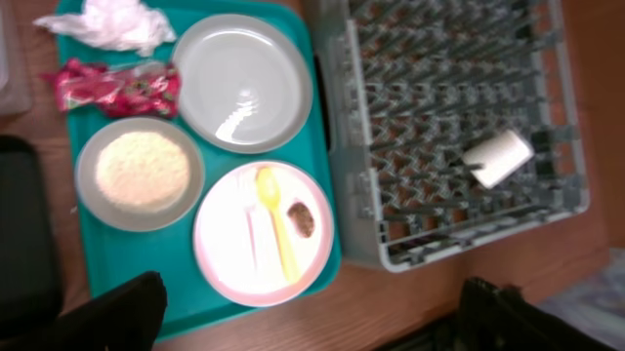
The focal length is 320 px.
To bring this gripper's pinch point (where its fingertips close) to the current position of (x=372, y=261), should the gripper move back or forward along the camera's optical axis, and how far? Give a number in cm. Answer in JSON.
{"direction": "forward", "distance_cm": 31.3}

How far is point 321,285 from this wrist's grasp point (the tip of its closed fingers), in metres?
0.370

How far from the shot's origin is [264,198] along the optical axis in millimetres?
427

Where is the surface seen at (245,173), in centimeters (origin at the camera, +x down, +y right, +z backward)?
(-0.4, -8.8, -41.3)

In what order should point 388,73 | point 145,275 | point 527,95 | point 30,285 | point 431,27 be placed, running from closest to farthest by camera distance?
1. point 145,275
2. point 30,285
3. point 388,73
4. point 431,27
5. point 527,95

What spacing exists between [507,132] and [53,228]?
63.3 cm

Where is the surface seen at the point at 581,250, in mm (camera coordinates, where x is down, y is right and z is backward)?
(178, 646, -757)

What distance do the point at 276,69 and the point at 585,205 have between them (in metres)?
0.626

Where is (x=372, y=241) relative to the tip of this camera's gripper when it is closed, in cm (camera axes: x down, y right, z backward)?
(4.9, 7.6, -30.8)

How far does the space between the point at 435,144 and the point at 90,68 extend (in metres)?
0.508

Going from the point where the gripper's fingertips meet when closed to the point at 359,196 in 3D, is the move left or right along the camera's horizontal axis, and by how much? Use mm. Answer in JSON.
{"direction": "right", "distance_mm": 62}

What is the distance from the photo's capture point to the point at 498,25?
2.094 feet

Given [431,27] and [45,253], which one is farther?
[431,27]

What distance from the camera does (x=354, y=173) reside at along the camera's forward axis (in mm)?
423

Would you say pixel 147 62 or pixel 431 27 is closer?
pixel 147 62

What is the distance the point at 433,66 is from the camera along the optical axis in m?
0.569

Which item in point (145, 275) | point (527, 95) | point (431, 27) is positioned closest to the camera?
point (145, 275)

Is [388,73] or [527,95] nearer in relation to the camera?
[388,73]

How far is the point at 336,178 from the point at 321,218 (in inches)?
2.41

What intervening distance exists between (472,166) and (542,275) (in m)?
0.377

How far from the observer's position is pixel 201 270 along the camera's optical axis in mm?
373

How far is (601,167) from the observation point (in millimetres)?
806

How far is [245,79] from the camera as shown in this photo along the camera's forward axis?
43.2cm

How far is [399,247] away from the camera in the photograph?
50.1 centimetres

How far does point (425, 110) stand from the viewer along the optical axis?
1.806ft

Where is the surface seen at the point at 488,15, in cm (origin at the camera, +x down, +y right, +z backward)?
(-32.2, 34.9, -62.6)

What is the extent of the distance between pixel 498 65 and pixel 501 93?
0.055m
